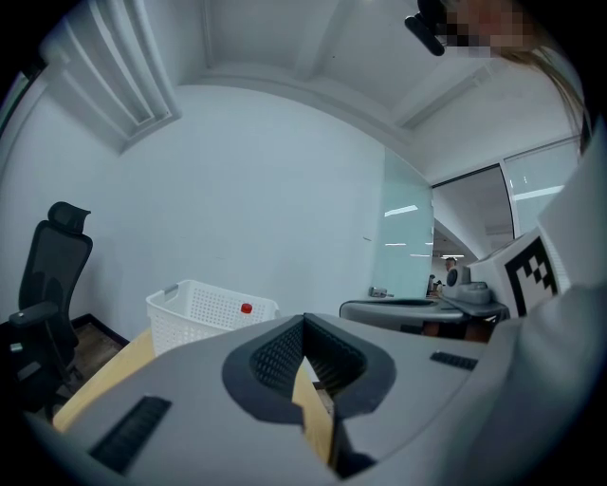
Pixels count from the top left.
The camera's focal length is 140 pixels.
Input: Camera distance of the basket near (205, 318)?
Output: 45.0 centimeters from the camera.
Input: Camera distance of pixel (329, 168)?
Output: 107.9 centimeters from the camera.
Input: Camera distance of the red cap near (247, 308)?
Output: 38.0 centimeters from the camera.
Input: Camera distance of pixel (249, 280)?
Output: 87.5 centimeters from the camera.
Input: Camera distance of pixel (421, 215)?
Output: 129.7 centimeters from the camera.
